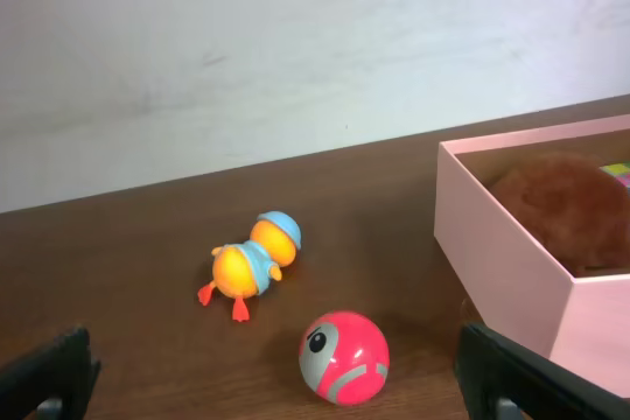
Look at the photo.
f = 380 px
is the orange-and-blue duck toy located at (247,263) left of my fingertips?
Yes.

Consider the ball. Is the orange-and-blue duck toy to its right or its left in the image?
Left.

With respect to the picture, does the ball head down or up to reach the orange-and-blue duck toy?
Up.

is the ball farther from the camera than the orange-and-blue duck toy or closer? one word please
Closer.

